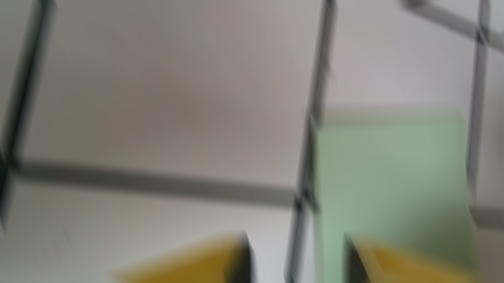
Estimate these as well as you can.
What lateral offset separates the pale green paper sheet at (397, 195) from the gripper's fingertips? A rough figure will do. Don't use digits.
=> Right by five centimetres
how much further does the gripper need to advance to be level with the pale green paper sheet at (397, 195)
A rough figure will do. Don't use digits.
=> Seven centimetres
